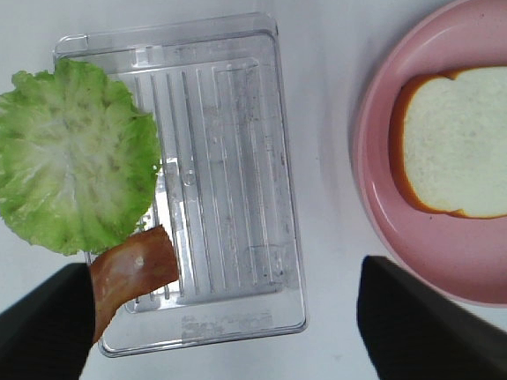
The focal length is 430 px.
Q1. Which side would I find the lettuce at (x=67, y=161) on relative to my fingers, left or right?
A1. left

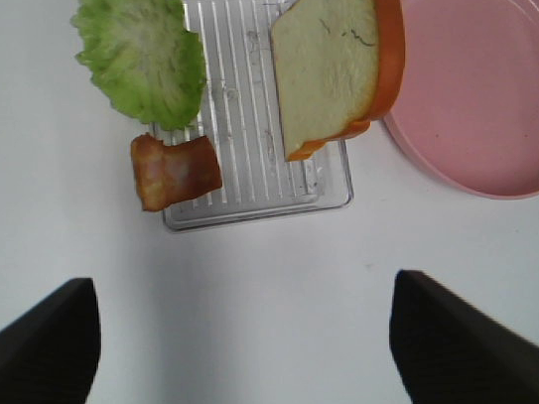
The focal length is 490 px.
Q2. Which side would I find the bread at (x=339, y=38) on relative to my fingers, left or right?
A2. right

